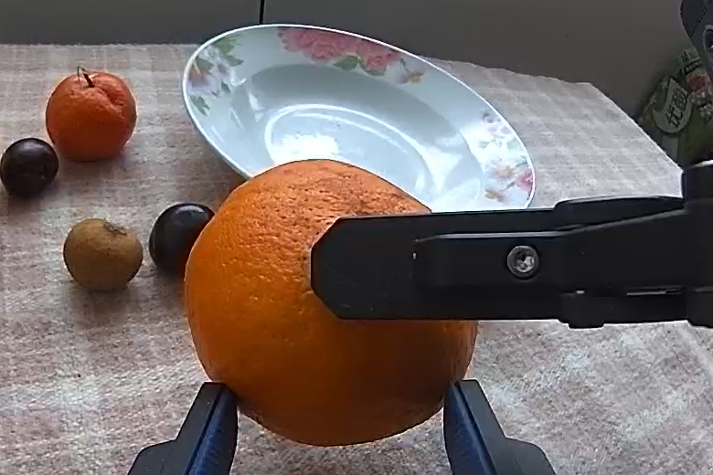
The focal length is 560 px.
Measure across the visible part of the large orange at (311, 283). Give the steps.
Real size ≈ 6.6 cm
Edge pixels: (264, 173), (379, 438)
Size in pixels = √((379 − 264)² + (438 − 173)²) = 289 px
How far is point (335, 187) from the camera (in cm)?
12.6
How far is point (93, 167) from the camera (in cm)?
23.0
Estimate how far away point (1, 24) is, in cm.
36.8
